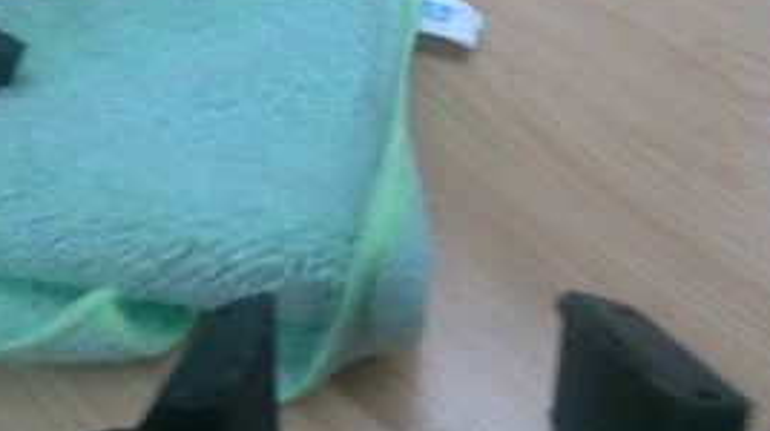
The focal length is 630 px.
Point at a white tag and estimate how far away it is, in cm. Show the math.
Position in the image: (452, 21)
Endpoints: (422, 6), (481, 27)
Span in the image = √((481 − 422)² + (27 − 6)²) = 63 px
Real span ≈ 2.1 cm
Depth = focal length × real span / span in the image = 630 × 2.1 / 63 = 21.0 cm
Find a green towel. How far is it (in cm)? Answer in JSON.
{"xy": [33, 219], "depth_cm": 16.6}
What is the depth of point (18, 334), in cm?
16.7
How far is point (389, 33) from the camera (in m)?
0.196
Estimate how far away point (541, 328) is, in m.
0.162
